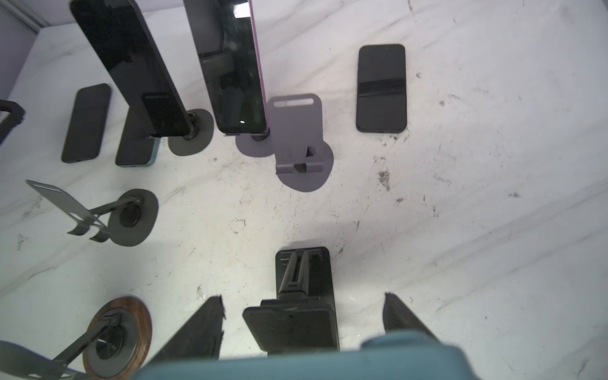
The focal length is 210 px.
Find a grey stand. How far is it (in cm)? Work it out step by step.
Position in the image: (294, 114)
Edges: (273, 147), (322, 139)
Size in pixels = √((322 - 273)² + (147 - 139)²) = 50 px
Real size ≈ 5.8 cm
Distance from the camera = focal length × real size / size in pixels = 210 × 5.8 / 50 = 24.4 cm
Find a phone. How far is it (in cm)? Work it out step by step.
Position in the image: (91, 103)
Edges: (78, 161), (96, 85)
Size in pixels = √((96 - 78)² + (161 - 85)²) = 78 px
Real size ≈ 14.8 cm
Distance from the camera = focal length × real size / size in pixels = 210 × 14.8 / 78 = 39.8 cm
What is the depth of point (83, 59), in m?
0.463
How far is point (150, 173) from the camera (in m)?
0.353
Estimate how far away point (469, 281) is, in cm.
24.8
